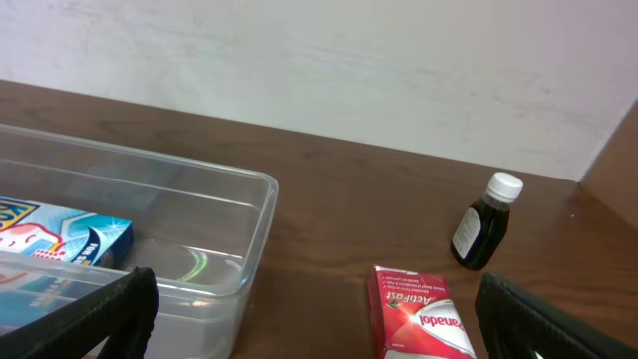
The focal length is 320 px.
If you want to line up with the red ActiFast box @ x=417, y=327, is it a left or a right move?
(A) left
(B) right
B

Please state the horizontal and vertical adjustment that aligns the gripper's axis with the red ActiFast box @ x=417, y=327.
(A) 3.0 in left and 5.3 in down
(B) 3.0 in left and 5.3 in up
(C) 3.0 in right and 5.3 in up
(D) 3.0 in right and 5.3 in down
D

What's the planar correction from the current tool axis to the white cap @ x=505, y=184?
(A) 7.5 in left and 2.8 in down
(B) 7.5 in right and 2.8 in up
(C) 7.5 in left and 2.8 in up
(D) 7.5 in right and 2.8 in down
D

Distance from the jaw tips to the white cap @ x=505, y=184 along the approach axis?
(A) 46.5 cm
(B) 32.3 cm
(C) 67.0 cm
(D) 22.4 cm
D

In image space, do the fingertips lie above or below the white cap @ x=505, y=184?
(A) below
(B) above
A

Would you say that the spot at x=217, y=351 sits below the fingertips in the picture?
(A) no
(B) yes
B

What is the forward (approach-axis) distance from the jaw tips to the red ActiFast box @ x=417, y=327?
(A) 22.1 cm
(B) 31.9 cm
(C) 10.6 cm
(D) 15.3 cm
C

